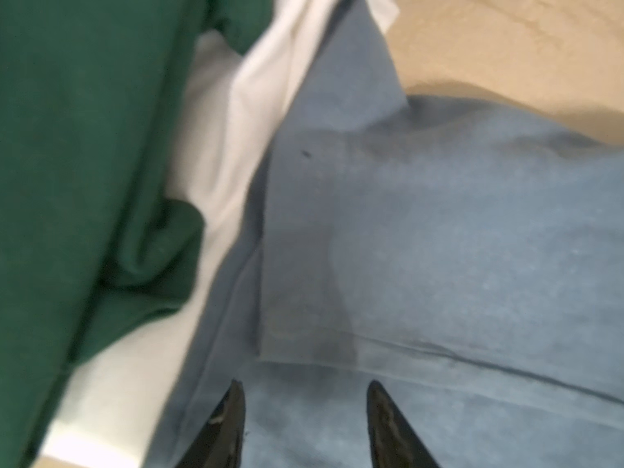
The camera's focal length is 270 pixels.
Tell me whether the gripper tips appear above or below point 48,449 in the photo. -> above
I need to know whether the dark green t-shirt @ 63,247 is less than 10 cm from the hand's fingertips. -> yes
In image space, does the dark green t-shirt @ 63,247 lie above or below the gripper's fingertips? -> above
